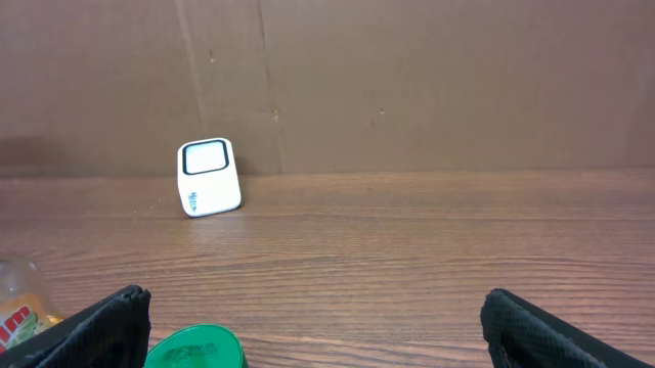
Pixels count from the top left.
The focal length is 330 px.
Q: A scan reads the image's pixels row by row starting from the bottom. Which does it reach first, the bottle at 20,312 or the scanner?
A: The bottle
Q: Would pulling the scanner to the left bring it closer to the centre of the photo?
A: No
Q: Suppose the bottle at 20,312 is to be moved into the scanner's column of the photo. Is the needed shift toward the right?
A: Yes
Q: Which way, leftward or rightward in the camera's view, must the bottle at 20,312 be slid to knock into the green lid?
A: Rightward
